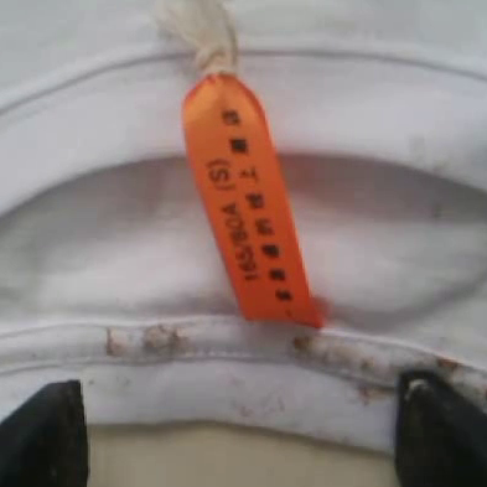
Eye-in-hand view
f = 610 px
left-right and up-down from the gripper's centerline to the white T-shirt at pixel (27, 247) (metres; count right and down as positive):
[-0.042, -0.032]
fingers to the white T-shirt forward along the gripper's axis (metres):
0.012
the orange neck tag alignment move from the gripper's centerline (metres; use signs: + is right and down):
[-0.002, -0.052]
